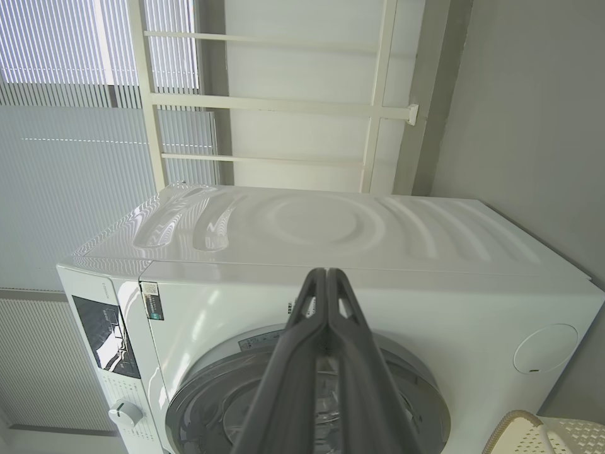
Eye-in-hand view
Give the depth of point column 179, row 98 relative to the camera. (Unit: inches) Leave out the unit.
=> 41.9
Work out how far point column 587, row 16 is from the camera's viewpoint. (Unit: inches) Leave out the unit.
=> 17.2
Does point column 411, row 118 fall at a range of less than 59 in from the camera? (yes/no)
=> Yes
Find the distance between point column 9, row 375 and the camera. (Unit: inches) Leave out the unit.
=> 69.5
